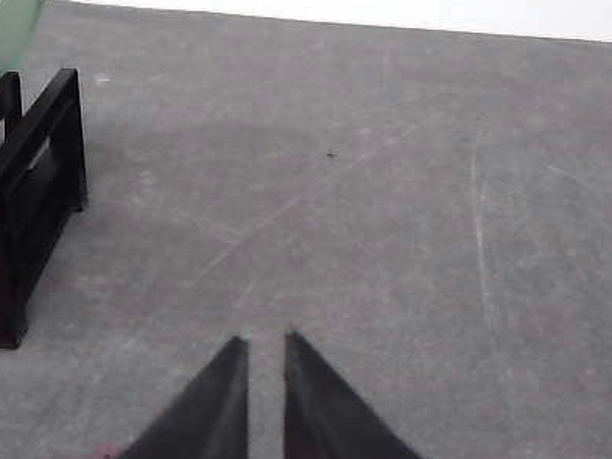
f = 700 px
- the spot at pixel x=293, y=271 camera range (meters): 0.353
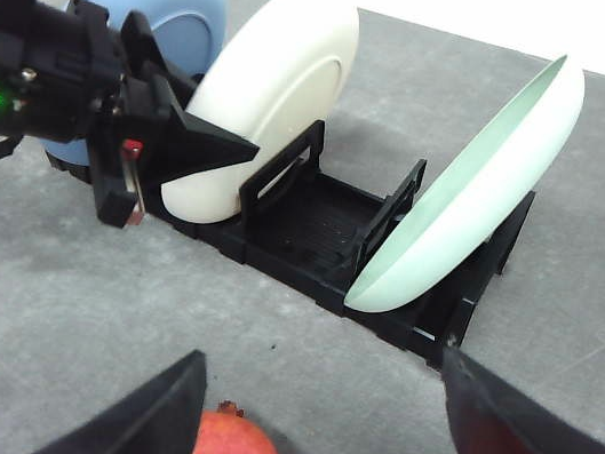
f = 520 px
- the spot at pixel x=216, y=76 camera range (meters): 0.293
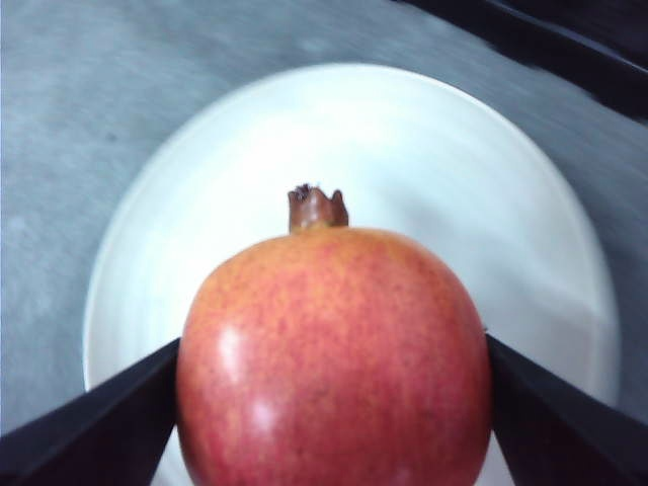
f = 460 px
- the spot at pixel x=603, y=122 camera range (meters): 0.189
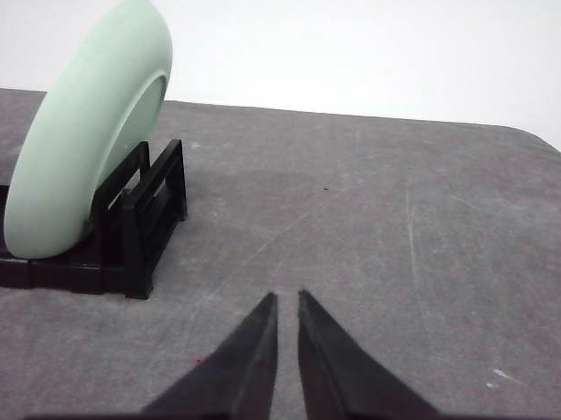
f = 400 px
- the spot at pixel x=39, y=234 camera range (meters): 0.238
